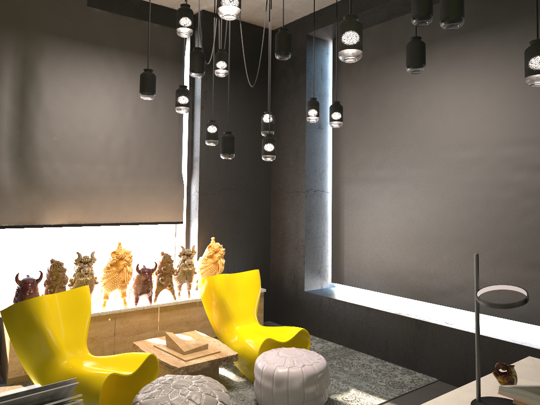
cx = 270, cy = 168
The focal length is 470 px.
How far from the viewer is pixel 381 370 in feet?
14.6

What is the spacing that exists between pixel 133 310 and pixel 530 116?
4132 mm

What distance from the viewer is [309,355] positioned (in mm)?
3739

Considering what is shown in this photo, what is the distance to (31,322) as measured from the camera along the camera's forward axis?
3.36 meters

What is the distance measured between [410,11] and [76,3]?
3.63 meters

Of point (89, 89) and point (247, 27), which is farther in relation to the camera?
point (247, 27)

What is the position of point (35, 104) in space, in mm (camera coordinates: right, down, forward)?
(-2373, -653, 4721)

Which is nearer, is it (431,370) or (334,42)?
(431,370)

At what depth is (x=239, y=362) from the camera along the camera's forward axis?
418cm

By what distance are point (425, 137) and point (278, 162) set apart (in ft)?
6.53

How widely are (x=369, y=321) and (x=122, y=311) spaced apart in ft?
8.25

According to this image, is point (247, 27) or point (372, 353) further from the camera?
point (247, 27)

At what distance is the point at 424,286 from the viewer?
4872mm

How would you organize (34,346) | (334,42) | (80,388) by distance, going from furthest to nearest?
(334,42) → (34,346) → (80,388)

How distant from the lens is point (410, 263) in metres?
5.02

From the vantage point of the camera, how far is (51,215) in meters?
4.78

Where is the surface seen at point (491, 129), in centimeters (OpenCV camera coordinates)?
(208, -36, 439)

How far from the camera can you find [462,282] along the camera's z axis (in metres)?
4.55

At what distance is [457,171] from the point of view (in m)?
4.64

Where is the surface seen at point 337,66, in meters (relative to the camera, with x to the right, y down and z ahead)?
(0.87, -1.32, 6.02)

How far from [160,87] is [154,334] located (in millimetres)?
2797

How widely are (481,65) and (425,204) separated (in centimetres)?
149

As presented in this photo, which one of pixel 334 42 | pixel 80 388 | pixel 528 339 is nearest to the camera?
pixel 80 388
